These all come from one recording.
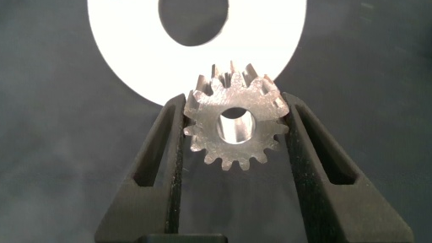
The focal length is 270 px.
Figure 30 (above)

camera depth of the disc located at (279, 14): 17 centimeters.
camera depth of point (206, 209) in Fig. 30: 22 centimeters.
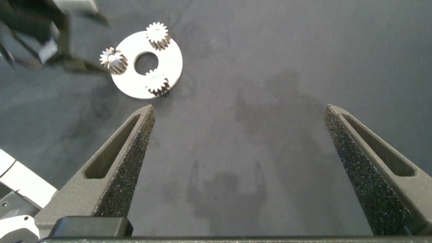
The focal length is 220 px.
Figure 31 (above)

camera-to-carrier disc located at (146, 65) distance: 42 centimeters.
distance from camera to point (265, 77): 41 centimeters.
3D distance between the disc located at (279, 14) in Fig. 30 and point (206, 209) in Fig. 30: 15 centimeters.
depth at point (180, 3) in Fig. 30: 18 centimeters.
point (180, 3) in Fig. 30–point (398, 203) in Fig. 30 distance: 21 centimeters.
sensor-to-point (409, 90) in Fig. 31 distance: 40 centimeters.
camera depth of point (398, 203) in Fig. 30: 21 centimeters.
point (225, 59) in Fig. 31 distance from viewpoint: 42 centimeters.
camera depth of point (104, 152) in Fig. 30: 21 centimeters.
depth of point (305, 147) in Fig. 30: 9 centimeters.
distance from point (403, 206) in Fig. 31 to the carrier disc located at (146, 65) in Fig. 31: 43 centimeters.
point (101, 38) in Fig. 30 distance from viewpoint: 18 centimeters.
